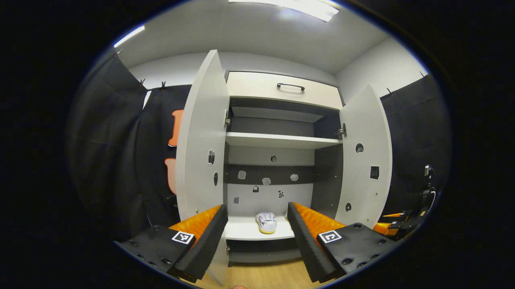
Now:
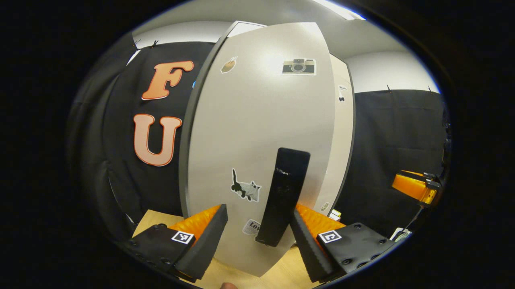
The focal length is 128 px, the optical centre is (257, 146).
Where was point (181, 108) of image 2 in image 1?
hidden
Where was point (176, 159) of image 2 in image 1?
hidden
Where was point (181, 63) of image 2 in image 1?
hidden
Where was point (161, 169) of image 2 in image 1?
hidden
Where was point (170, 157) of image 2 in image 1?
hidden
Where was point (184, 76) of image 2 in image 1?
hidden
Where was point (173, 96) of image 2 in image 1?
hidden
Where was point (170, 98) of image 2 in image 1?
hidden
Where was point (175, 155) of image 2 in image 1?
hidden
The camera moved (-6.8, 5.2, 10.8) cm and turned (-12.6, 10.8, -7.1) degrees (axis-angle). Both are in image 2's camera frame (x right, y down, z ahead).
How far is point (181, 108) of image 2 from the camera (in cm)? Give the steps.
In image 1: hidden, so can't triangulate
Depth ≈ 55.0 cm
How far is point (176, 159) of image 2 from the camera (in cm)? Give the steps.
In image 1: hidden, so can't triangulate
Depth ≈ 57.3 cm
